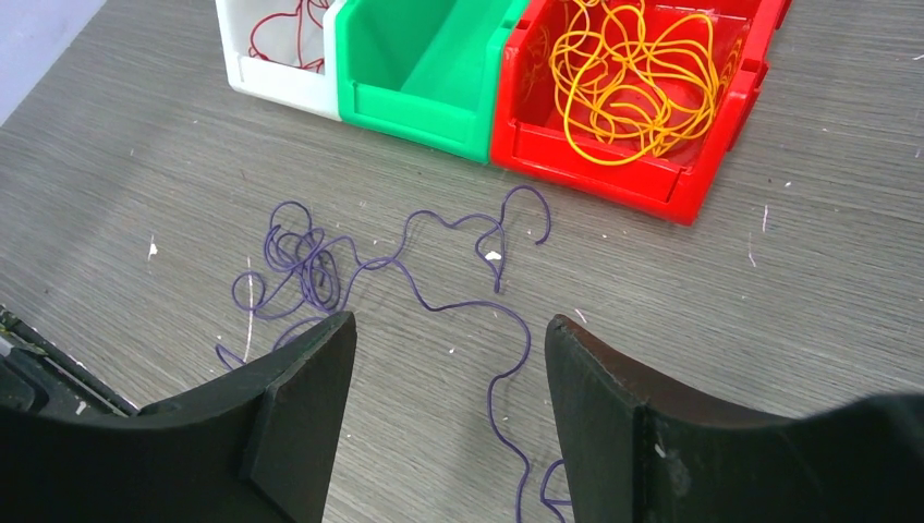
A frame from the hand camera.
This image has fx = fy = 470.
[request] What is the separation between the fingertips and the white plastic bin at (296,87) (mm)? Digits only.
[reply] 274
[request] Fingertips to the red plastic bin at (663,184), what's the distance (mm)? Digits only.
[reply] 154
